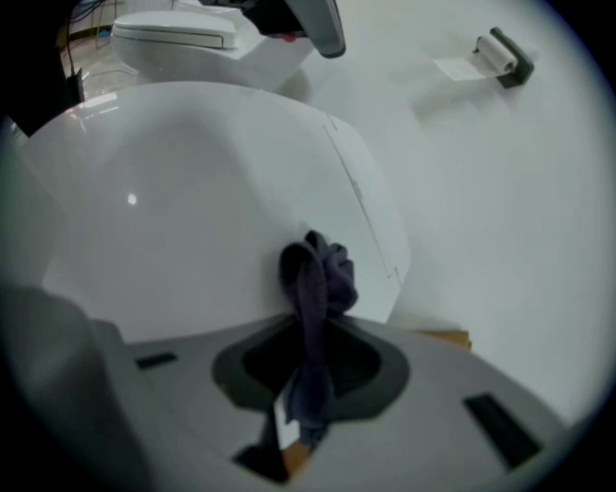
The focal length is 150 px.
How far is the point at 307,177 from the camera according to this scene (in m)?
0.17

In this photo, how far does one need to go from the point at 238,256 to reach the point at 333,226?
114mm

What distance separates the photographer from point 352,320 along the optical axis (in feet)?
0.30

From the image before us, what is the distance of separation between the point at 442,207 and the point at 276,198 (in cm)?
48.9

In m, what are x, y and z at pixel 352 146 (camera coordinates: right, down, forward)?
(0.096, -0.216, 0.273)

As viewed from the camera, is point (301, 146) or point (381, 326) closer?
point (381, 326)

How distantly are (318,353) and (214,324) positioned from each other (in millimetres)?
77

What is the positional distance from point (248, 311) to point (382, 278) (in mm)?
213

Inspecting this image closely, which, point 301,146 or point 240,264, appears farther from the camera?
point 301,146

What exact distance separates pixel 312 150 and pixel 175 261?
201 mm

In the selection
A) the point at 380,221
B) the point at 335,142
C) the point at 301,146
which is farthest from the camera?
the point at 380,221

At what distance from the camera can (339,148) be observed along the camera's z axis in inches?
9.13

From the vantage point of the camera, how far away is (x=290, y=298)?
4.21 inches

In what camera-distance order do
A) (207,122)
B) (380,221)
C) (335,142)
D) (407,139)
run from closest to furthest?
(207,122)
(335,142)
(380,221)
(407,139)

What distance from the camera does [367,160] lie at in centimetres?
30.3

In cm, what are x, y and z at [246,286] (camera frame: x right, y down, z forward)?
(-4.6, 3.0, 10.3)

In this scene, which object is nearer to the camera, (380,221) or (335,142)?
(335,142)

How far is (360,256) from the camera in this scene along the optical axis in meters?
0.20

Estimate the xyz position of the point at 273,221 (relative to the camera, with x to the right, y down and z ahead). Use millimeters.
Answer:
(-30, -22, 128)

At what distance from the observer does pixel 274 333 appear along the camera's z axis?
0.08 metres

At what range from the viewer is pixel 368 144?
43.7 cm

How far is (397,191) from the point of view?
42.5cm

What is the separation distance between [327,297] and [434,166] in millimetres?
507
